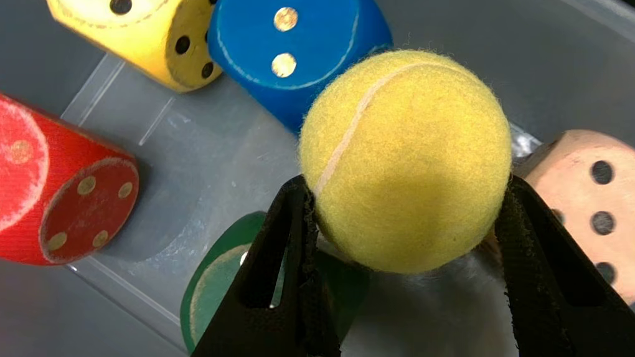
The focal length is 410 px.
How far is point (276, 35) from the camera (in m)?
0.136
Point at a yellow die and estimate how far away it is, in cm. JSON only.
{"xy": [128, 22], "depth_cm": 13.1}
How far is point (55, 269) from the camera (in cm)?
16.8
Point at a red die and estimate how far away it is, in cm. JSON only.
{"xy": [28, 178], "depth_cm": 12.8}
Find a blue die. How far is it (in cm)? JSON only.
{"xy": [295, 35], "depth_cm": 13.5}
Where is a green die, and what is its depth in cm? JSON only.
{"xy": [214, 279], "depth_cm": 13.3}
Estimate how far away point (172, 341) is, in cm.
17.1
